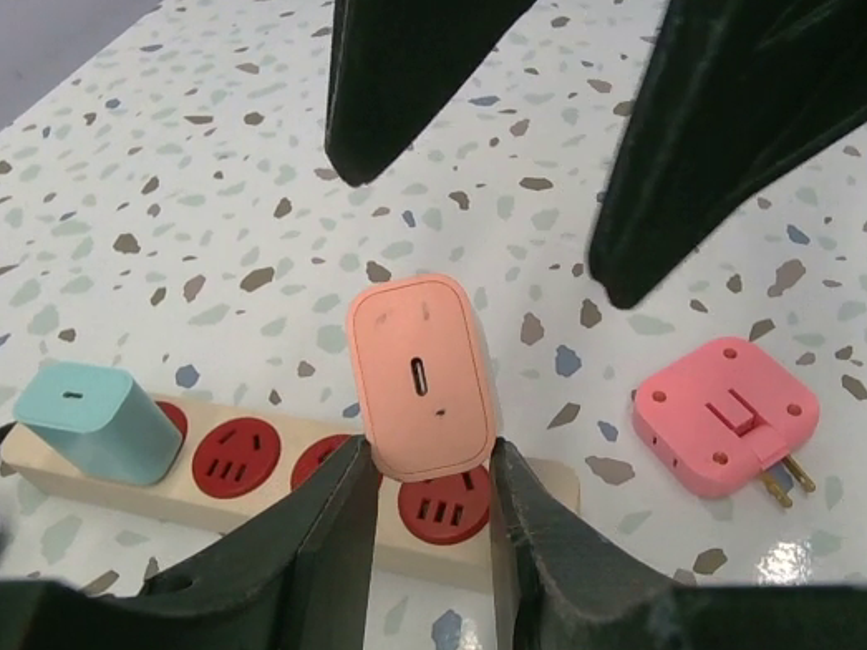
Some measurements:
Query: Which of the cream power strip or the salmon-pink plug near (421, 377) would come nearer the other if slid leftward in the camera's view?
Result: The salmon-pink plug
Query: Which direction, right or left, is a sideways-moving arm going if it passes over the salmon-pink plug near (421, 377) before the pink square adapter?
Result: Right
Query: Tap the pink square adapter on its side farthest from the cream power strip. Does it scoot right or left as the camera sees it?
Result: Left
